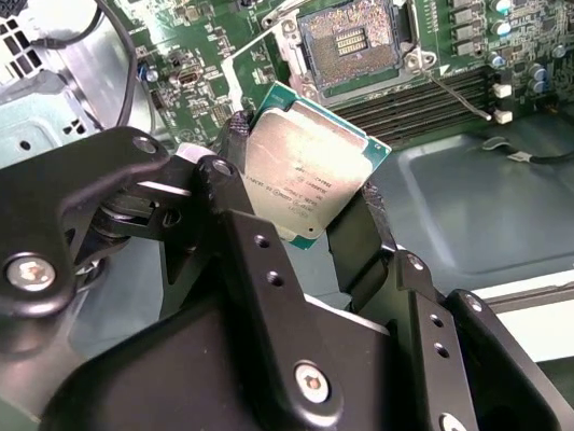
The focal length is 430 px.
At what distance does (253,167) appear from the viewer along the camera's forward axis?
14.9 cm

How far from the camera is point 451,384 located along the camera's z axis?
8.3 centimetres

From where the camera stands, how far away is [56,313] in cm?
6.2

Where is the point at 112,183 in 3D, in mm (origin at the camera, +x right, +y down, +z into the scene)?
(-38, -7, 92)

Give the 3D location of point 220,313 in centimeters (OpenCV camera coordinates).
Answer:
(-1.2, 1.7, 7.7)

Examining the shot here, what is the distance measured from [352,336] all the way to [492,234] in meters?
0.186

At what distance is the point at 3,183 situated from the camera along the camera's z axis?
0.074 m

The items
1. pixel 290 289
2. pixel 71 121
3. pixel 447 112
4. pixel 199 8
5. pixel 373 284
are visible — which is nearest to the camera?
pixel 290 289

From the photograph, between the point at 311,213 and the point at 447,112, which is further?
the point at 447,112

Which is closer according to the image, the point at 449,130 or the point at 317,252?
the point at 317,252

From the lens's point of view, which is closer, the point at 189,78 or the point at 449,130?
the point at 189,78

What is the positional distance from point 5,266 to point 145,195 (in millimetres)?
48

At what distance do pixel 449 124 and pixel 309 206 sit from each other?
201 mm

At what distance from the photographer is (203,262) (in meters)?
0.096

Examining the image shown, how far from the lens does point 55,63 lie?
0.288m

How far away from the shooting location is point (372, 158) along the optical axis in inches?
5.82

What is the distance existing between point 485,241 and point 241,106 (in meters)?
0.180

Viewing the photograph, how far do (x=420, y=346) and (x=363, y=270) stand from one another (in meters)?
0.046

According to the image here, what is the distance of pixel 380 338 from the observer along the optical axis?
95 millimetres

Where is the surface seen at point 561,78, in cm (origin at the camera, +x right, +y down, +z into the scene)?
(18.8, -9.4, 29.3)

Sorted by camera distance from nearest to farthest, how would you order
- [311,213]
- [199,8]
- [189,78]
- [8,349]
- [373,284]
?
[8,349] < [373,284] < [311,213] < [199,8] < [189,78]

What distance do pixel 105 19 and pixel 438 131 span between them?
24.8 centimetres

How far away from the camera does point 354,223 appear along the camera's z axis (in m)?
0.148
